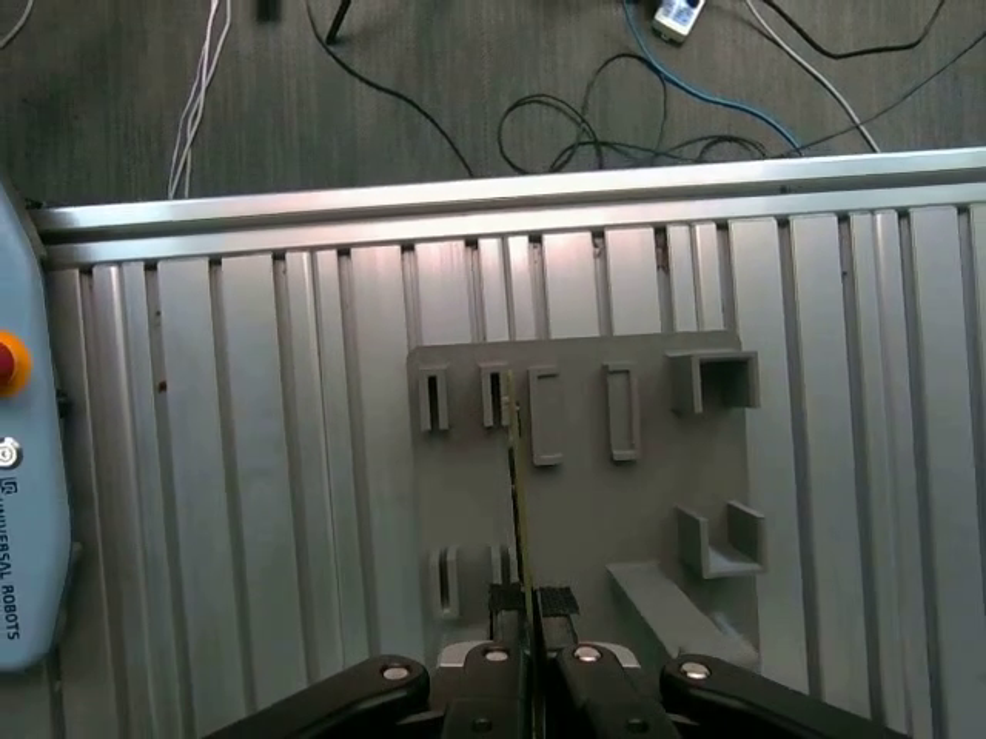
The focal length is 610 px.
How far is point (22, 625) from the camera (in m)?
0.335
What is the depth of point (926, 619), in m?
0.389
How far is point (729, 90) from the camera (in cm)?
121.7
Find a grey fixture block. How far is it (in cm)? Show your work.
Pixel: (741, 558)
Endpoints: (678, 544), (765, 537)
Apparent span = √((765 - 678)² + (544 - 537)²) = 87 px
Real span ≈ 5.0 cm
Distance from the camera = focal length · real span / apparent span = 610 · 5.0 / 87 = 35.1 cm
